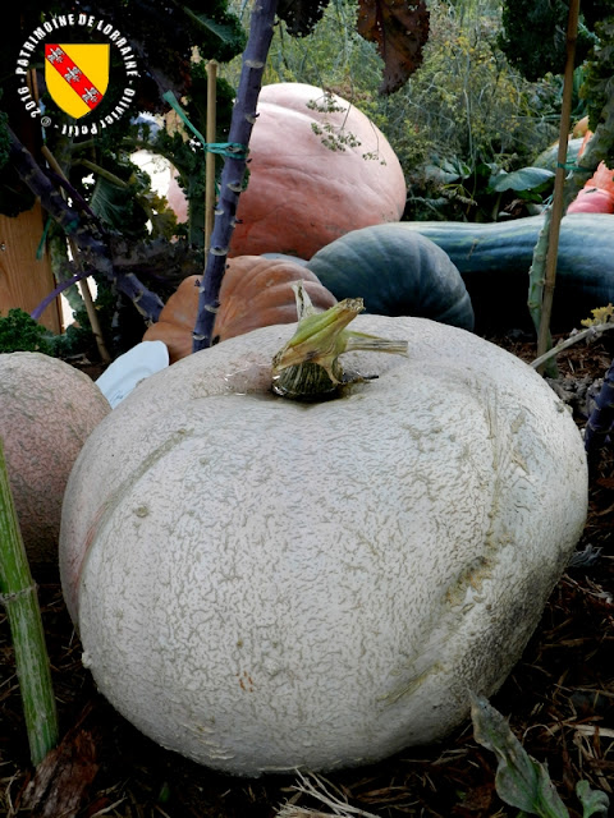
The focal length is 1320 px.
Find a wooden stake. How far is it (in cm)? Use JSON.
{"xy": [210, 155], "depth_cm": 186.2}
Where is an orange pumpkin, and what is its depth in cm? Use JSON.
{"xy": [238, 302], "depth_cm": 202.6}
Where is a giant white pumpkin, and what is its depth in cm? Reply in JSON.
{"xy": [317, 546], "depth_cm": 124.7}
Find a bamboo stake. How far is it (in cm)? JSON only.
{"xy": [82, 283], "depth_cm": 219.0}
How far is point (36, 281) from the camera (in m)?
2.364
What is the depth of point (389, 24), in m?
1.707
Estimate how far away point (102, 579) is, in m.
1.294
